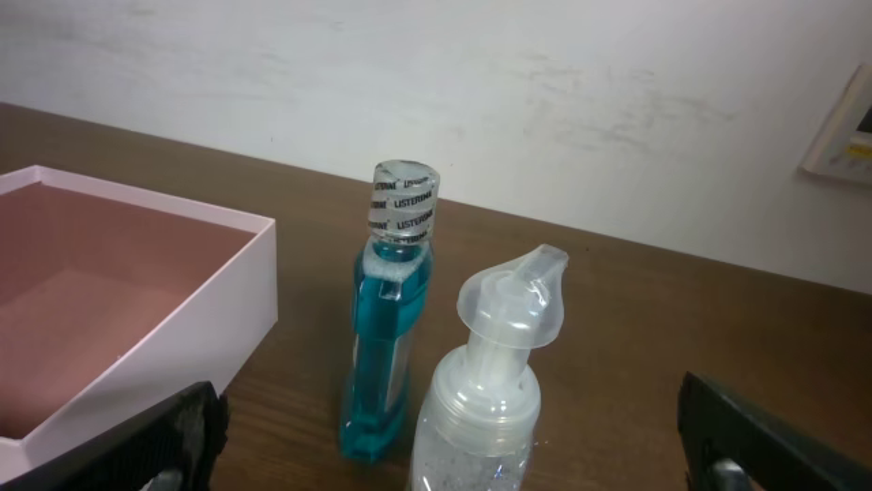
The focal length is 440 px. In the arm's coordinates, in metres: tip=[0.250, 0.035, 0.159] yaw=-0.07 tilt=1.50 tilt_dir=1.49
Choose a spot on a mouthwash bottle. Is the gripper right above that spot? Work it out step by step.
Mouthwash bottle: at (395, 258)
Going straight down, the gripper lands: below the picture
Gap right in the picture: about -0.012 m
Gap up in the picture: about 0.114 m
Picture right, in the arm's axes = (cos(yaw), sin(yaw)) = (cos(-0.07), sin(-0.07)) = (0.998, -0.070)
Picture up, in the arm's axes = (-sin(yaw), cos(yaw)) = (0.070, 0.998)
Move = gap right * picture right + gap up * picture up = -0.012 * (0.998, -0.070) + 0.114 * (0.070, 0.998) = (-0.004, 0.115) m
Goal = tip + move = (0.250, 0.035) + (-0.004, 0.115) = (0.246, 0.150) m
Length of the move = sqrt((-0.004)^2 + 0.115^2) = 0.115 m
Lined up (within 0.02 m)? 0.115 >= 0.02, so no
